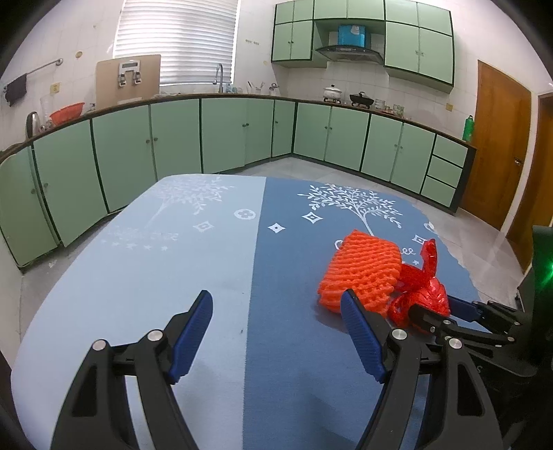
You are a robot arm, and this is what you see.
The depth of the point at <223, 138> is 1703 mm.
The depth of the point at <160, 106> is 1118 mm.
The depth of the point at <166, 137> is 1288 mm.
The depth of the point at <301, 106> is 2224 mm.
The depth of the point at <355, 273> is 187 mm.
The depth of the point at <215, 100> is 1444 mm.
